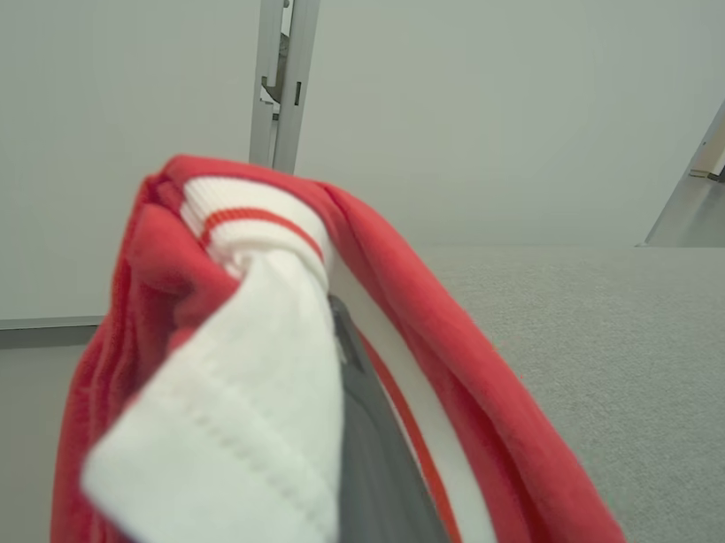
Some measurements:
How far is the spot at pixel (607, 439) away from the spot at pixel (238, 80)? (in millimeters)
=> 642
How far is the spot at pixel (143, 4) away from the spot at pixel (554, 45)? (in millimeters)
=> 677
How far is the spot at pixel (582, 30) away from the spot at pixel (443, 131)? (in millimeters)
=> 287
